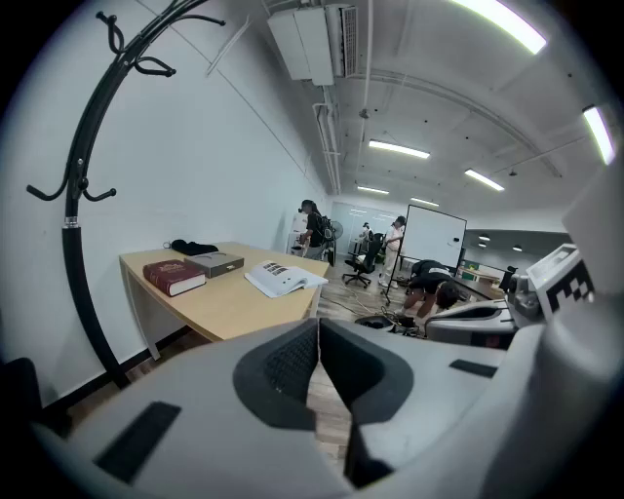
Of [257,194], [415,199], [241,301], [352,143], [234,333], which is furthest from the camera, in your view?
[415,199]

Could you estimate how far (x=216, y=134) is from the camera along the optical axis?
2.881ft

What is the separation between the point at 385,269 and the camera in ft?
10.468

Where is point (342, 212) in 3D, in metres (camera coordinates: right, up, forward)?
(0.999, 1.268, 5.253)

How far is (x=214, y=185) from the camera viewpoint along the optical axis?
102.8 cm

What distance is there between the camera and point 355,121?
8.343 ft

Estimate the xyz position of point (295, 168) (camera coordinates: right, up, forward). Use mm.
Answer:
(-361, 1478, 2527)

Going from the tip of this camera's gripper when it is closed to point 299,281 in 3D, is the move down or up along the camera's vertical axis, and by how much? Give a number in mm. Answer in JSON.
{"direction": "down", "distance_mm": 86}

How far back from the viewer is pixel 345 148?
392.5 cm

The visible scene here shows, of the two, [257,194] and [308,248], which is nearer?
[257,194]

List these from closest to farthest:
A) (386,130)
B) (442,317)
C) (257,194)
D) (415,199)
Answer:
(442,317)
(257,194)
(386,130)
(415,199)

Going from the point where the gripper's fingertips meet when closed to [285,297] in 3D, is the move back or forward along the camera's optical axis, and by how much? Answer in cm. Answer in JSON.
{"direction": "forward", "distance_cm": 41.5}

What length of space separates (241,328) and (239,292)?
194mm

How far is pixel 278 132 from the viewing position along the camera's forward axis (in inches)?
66.49

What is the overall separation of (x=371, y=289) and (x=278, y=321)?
2.877 meters

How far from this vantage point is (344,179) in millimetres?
5275

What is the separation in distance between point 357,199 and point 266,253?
15.896 ft

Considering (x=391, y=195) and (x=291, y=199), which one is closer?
(x=291, y=199)

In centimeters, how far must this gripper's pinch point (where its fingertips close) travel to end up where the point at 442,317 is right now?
16.8

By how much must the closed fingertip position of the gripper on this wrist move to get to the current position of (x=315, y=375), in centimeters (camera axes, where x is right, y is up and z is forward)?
(-0.8, -91.4, 79.1)

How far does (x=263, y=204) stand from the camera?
1846 millimetres

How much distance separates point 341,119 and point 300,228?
2.594 meters

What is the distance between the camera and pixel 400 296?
2747 mm

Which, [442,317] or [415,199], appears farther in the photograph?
[415,199]

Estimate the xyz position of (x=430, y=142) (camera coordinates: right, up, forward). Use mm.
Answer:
(2501, 2285, 2301)

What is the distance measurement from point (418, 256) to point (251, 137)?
2922mm

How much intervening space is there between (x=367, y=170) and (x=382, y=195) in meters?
1.110
